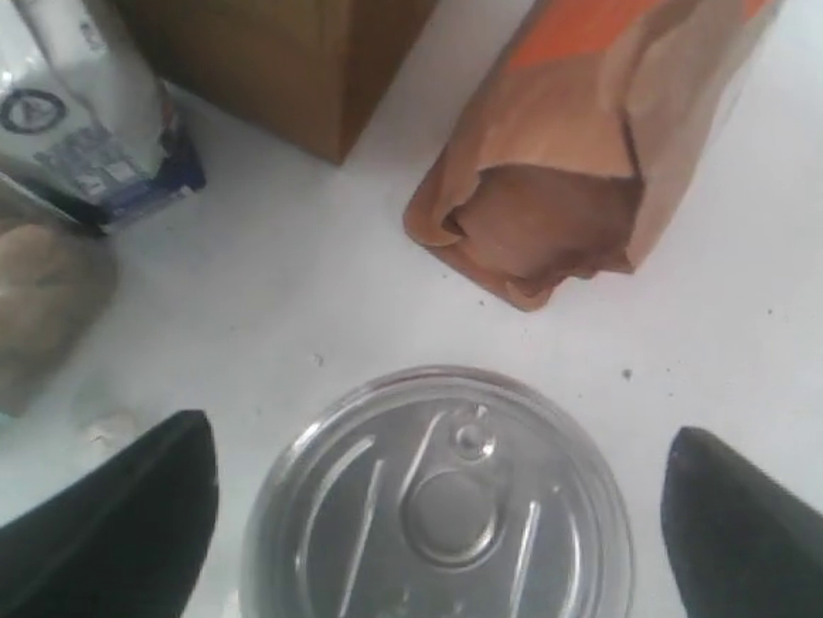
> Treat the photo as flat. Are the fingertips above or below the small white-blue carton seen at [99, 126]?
Below
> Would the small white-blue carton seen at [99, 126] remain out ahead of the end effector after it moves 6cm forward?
Yes
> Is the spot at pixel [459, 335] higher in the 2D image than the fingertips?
Yes
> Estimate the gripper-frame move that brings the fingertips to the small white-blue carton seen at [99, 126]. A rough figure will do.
Left by 9cm, up by 5cm, forward by 9cm
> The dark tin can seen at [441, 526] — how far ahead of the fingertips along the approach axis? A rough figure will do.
1cm
